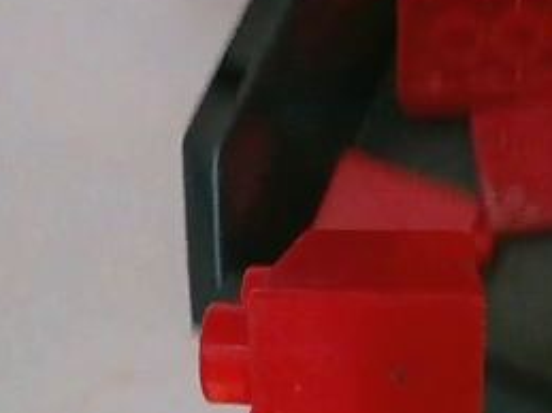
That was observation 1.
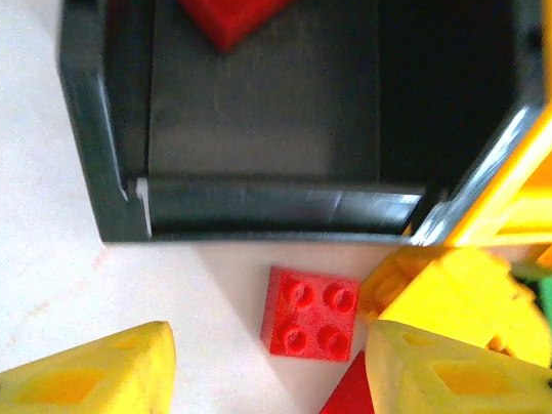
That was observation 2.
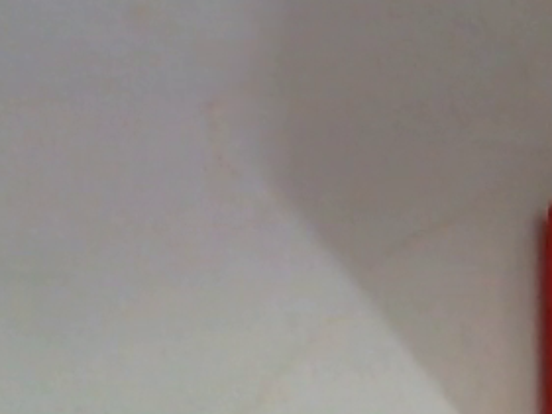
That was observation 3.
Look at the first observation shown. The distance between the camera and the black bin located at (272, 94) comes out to 187 millimeters.
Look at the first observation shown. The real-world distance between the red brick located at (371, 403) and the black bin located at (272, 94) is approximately 129 millimeters.
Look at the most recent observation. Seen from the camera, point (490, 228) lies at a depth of 164 millimeters.
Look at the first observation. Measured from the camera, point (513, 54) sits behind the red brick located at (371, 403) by 153 millimeters.
